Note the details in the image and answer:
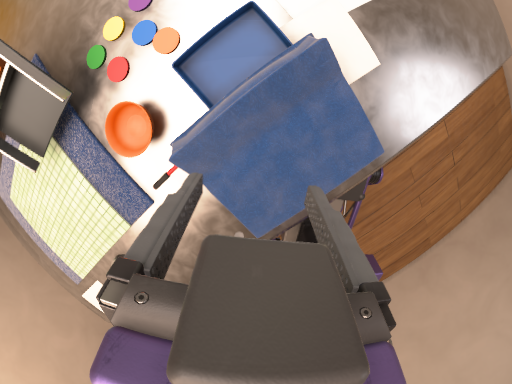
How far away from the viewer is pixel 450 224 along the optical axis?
1.499m

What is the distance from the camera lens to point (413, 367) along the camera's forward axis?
0.960m

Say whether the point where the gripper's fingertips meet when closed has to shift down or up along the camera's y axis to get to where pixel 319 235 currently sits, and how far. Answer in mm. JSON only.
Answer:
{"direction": "down", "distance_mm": 29}

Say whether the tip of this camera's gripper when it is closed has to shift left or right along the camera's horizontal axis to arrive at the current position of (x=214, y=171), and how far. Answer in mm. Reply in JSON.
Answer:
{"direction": "left", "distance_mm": 74}

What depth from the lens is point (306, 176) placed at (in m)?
0.391

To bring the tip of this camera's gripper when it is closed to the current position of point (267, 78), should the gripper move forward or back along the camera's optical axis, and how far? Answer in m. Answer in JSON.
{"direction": "forward", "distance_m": 0.111}

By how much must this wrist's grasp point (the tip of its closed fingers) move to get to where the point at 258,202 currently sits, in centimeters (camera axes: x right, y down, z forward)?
(0.5, 2.2, 24.7)

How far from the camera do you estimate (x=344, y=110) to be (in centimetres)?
33.4

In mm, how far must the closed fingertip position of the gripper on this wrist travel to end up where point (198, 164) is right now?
225

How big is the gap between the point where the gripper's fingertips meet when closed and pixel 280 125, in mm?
212

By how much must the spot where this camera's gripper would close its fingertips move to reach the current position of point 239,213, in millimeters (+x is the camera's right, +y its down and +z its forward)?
(-32, 45, 259)

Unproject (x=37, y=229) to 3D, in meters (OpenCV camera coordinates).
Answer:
(-0.804, 0.138, 0.509)

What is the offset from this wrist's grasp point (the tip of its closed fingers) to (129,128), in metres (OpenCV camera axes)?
(-0.259, -0.128, 0.215)

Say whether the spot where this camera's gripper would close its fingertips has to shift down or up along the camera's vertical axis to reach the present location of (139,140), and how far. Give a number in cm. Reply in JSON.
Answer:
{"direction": "up", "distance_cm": 10.2}

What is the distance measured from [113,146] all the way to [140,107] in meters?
0.104

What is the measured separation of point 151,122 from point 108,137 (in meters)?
0.105

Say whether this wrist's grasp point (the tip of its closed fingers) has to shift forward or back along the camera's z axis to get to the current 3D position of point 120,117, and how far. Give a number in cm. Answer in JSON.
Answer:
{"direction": "forward", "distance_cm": 19.6}

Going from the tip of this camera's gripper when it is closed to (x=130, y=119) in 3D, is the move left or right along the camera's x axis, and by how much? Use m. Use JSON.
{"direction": "left", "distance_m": 0.253}

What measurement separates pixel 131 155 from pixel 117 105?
0.335 feet

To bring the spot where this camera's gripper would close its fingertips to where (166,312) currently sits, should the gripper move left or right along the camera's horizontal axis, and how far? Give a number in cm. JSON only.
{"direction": "left", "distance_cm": 2.3}
